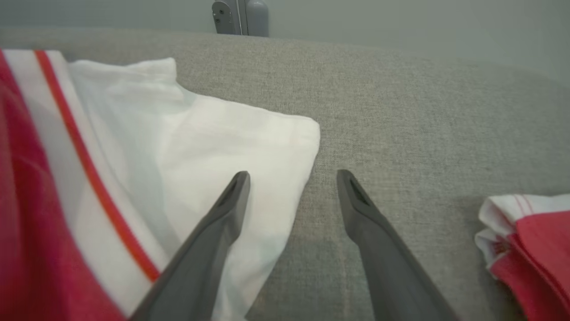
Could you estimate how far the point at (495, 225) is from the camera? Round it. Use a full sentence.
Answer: The point at (495, 225) is at a depth of 4 inches.
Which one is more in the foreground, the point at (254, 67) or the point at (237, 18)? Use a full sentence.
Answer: The point at (254, 67) and the point at (237, 18) differ in depth, and the closer of them is the point at (254, 67).
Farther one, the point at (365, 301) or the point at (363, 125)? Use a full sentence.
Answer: Between the point at (365, 301) and the point at (363, 125), the one lying at greater depth is the point at (363, 125).
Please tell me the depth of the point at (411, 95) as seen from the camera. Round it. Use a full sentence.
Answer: The image puts the point at (411, 95) at a depth of 6 inches.
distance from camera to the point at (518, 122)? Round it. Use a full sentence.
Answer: Relative to the camera, the point at (518, 122) sits at a depth of 6 inches.
